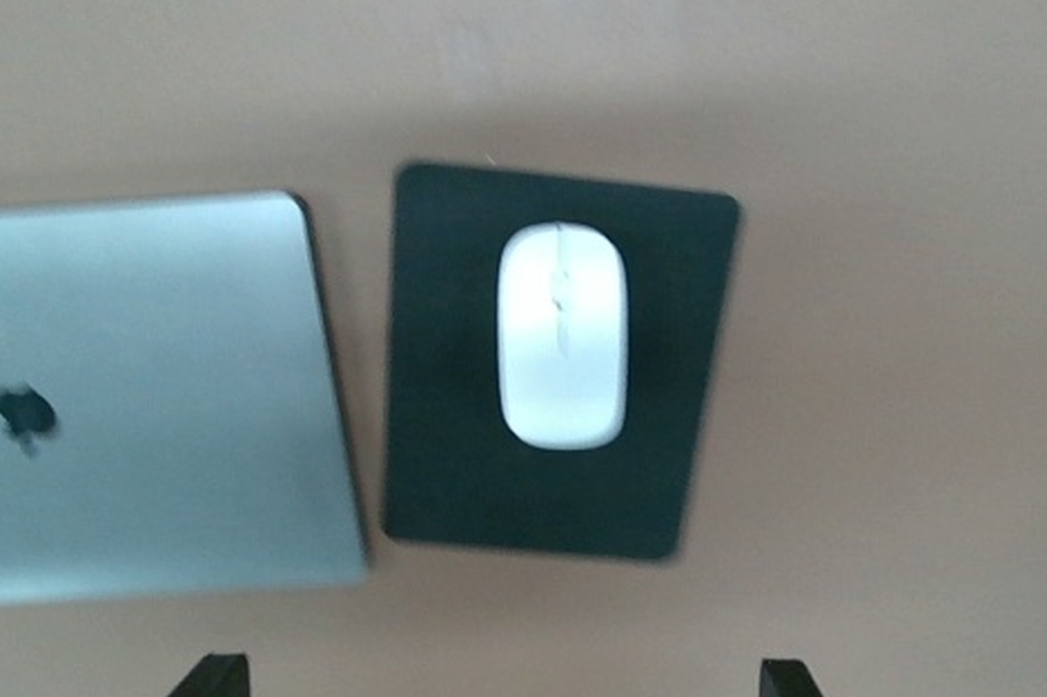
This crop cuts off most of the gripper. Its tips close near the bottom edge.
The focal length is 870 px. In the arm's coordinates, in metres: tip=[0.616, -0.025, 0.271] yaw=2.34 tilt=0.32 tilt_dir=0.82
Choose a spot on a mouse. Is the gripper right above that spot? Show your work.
Mouse: pixel (560, 335)
Where the gripper would land: (527, 264)
Error right in the image ≈ 0.014 m
Error up in the image ≈ -0.034 m
Image right, in the arm's axes = (cos(yaw), sin(yaw)) = (cos(2.34), sin(2.34)) = (-0.696, 0.718)
Image up, in the arm's axes = (-sin(yaw), cos(yaw)) = (-0.718, -0.696)
Move = error right × image right + error up × image up = 0.014 × (-0.696, 0.718) + (-0.034) × (-0.718, -0.696) = (0.015, 0.034) m
Target = tip + move = (0.616, -0.025) + (0.015, 0.034) = (0.631, 0.009) m
Distance to move = √(0.015² + 0.034²) = 0.037 m
Lined up (within 0.02 m)? 0.037 ≥ 0.02, so no
